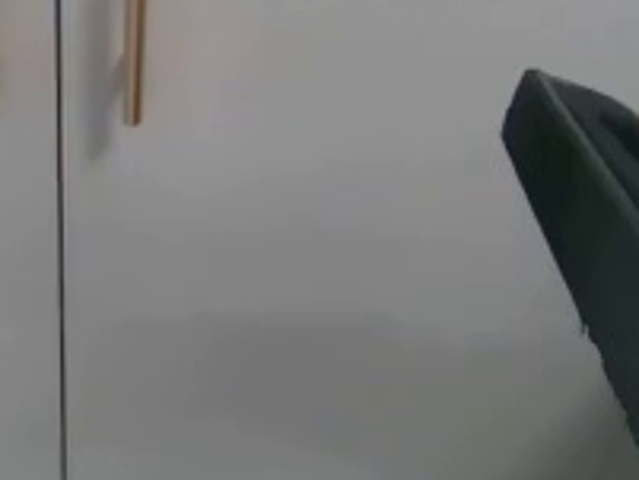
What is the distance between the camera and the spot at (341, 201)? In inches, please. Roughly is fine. I'd say 25 in.
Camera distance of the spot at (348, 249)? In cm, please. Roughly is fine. Estimated at 67 cm.
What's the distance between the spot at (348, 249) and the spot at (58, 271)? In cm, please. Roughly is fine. roughly 18 cm
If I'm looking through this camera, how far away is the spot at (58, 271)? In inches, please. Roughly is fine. Roughly 26 in from the viewpoint.
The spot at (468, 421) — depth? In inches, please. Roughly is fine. Estimated at 32 in.
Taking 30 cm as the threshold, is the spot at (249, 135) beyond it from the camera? yes
